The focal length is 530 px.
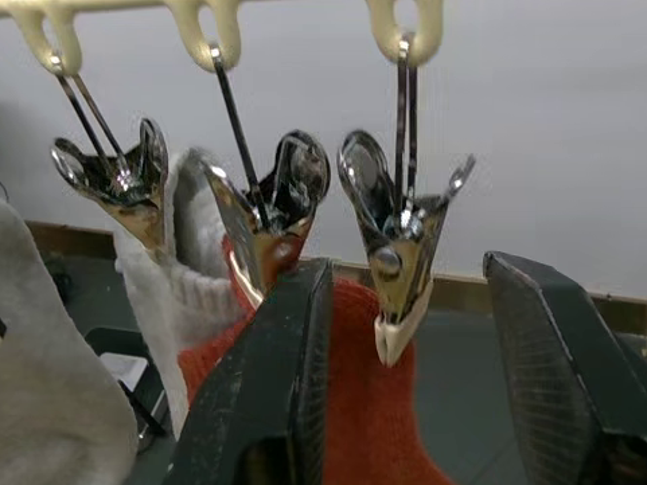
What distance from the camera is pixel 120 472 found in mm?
318

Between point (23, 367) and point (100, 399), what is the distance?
5.1 centimetres

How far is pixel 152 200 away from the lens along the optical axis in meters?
0.175

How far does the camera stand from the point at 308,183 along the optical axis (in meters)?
0.122

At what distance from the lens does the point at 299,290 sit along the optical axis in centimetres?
8.5

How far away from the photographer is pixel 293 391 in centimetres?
6.5

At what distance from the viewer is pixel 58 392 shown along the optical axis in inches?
10.97

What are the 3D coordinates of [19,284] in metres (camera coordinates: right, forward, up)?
(-0.142, 0.256, -0.019)

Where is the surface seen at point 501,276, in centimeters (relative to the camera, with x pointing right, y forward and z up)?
(3.3, 9.4, -0.6)

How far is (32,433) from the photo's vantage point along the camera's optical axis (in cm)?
28.0

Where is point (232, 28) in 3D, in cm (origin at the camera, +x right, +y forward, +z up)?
(-2.7, 15.1, 6.2)

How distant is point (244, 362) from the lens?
0.231ft

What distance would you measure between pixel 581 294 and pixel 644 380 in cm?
1.6

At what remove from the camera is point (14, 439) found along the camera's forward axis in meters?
0.274
